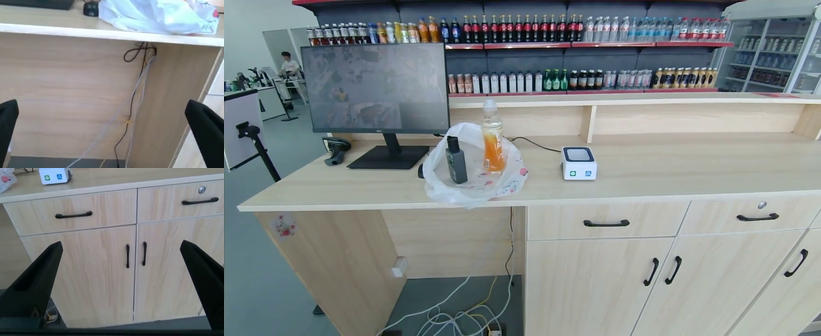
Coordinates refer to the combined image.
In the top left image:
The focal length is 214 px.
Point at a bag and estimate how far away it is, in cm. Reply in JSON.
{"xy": [154, 11], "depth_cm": 40.4}
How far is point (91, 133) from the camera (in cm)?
121.6
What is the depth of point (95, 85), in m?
1.029
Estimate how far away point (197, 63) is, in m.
0.592
